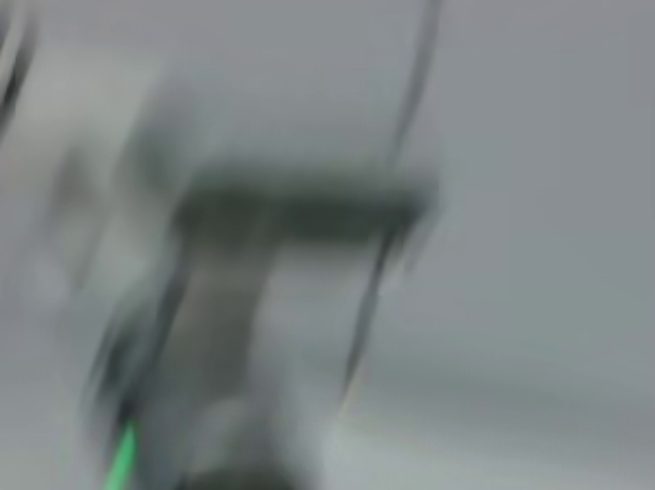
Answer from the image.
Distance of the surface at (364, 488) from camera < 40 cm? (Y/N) N
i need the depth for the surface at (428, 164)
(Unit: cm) 80.3 cm
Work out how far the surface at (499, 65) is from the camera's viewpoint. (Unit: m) 0.778 m
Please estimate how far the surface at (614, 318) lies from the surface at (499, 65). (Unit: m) 0.179 m
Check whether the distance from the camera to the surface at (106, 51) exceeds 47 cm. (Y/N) Y
